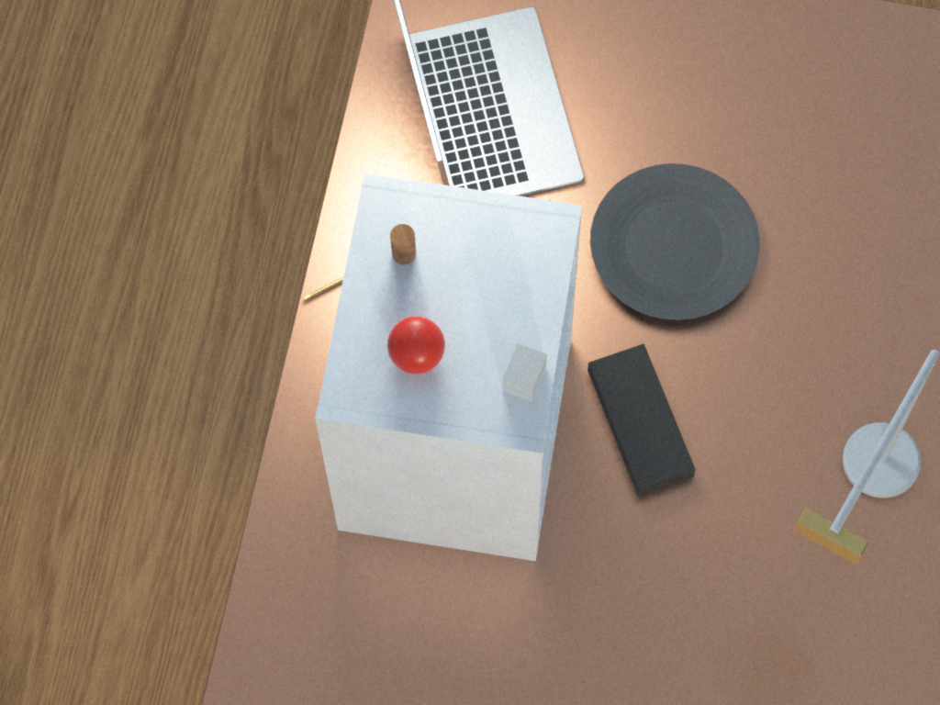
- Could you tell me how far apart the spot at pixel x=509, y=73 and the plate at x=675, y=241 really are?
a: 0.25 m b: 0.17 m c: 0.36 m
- c
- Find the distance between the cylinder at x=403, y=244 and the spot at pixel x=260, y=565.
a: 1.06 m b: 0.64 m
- b
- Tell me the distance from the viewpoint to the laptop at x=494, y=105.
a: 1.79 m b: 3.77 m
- b
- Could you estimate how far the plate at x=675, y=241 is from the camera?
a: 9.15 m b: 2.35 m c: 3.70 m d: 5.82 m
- c
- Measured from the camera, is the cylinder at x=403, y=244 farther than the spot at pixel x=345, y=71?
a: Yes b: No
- b
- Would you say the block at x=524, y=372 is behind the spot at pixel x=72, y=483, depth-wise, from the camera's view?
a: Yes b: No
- b
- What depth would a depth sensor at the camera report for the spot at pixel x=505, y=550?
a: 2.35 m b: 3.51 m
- b
